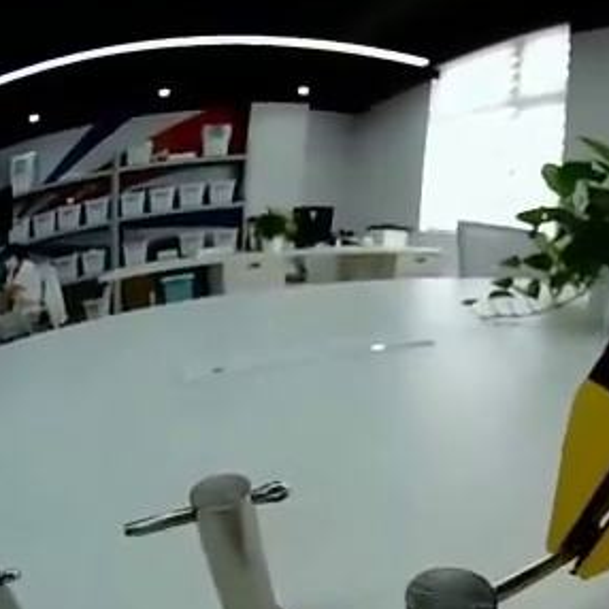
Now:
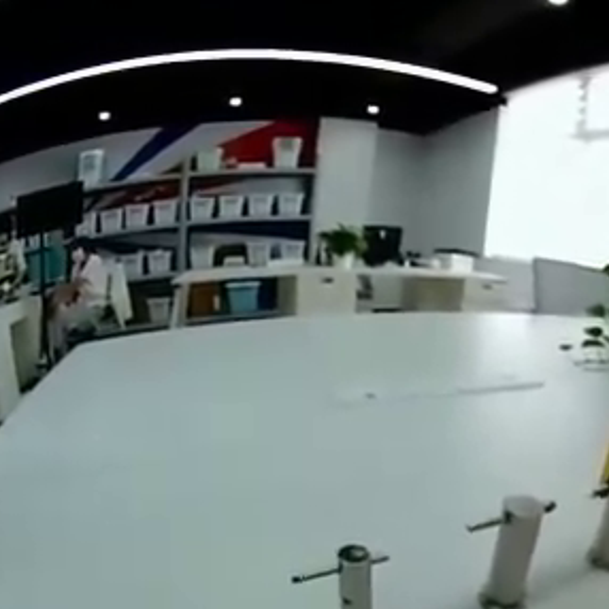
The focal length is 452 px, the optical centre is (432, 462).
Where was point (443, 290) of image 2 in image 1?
[374, 266]
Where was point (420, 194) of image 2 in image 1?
[353, 174]
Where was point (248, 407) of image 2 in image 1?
[89, 397]
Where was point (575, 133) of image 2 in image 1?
[509, 101]
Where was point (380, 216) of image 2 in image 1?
[311, 197]
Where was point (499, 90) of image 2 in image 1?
[431, 63]
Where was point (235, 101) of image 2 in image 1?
[164, 92]
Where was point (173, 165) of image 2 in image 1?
[104, 162]
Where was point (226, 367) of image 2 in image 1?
[94, 357]
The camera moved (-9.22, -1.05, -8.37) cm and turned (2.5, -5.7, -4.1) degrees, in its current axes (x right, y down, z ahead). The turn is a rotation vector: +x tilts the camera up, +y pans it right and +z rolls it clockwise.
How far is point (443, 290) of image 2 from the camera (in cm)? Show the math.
Same point in image 1: (374, 266)
Lens distortion: too large to triangulate
Estimated depth ≈ 348.3 cm
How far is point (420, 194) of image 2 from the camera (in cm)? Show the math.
Same point in image 1: (353, 174)
Lens distortion: too large to triangulate
Estimated depth ≈ 516.9 cm
